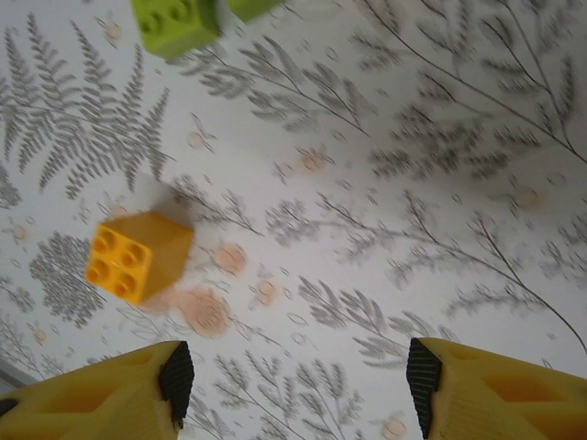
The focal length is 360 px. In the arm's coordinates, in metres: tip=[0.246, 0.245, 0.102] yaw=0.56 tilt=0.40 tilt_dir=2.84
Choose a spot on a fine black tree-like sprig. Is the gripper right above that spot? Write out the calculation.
Fine black tree-like sprig: pixel (66, 118)
Where the gripper would land: (345, 265)
Error right in the picture ≈ -0.163 m
Error up in the picture ≈ 0.081 m
Picture right, in the arm's axes = (cos(yaw), sin(yaw)) = (cos(0.56), sin(0.56)) = (0.847, 0.531)
Picture up, in the arm's axes = (-sin(yaw), cos(yaw)) = (-0.531, 0.847)
Move = error right * picture right + error up * picture up = -0.163 * (0.847, 0.531) + 0.081 * (-0.531, 0.847) = (-0.181, -0.018) m
New position = tip + move = (0.246, 0.245) + (-0.181, -0.018) = (0.065, 0.227) m
Length of the move = sqrt((-0.181)^2 + (-0.018)^2) = 0.182 m
Lined up (within 0.02 m)? 0.182 >= 0.02, so no
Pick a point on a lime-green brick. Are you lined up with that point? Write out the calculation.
Lime-green brick: pixel (174, 27)
Where the gripper would land: (345, 265)
Error right in the picture ≈ -0.074 m
Error up in the picture ≈ 0.114 m
Picture right, in the arm's axes = (cos(yaw), sin(yaw)) = (cos(0.56), sin(0.56)) = (0.847, 0.531)
Picture up, in the arm's axes = (-sin(yaw), cos(yaw)) = (-0.531, 0.847)
Move = error right * picture right + error up * picture up = -0.074 * (0.847, 0.531) + 0.114 * (-0.531, 0.847) = (-0.123, 0.057) m
New position = tip + move = (0.246, 0.245) + (-0.123, 0.057) = (0.123, 0.302) m
Length of the move = sqrt((-0.123)^2 + 0.057^2) = 0.136 m
Lined up (within 0.02 m)? 0.136 >= 0.02, so no
